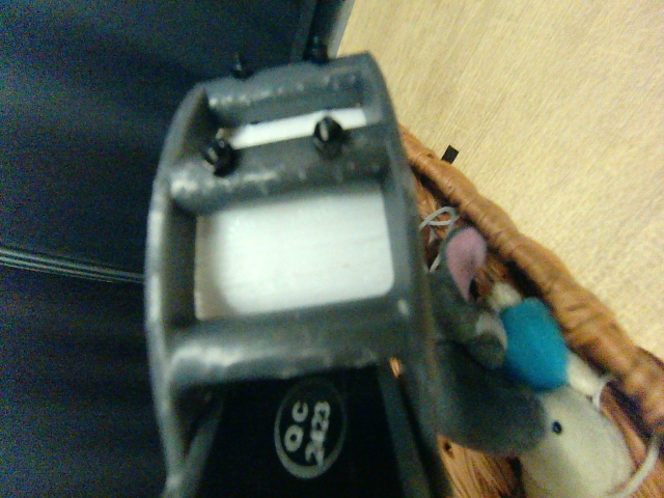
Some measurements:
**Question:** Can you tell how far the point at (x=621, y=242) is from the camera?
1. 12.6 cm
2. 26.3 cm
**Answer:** 1

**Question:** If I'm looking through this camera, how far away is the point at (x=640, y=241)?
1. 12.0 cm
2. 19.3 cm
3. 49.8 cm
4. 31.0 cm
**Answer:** 1

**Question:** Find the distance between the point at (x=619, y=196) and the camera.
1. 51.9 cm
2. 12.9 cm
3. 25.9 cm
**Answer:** 2

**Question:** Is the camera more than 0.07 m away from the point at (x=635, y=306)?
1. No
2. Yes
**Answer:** 2

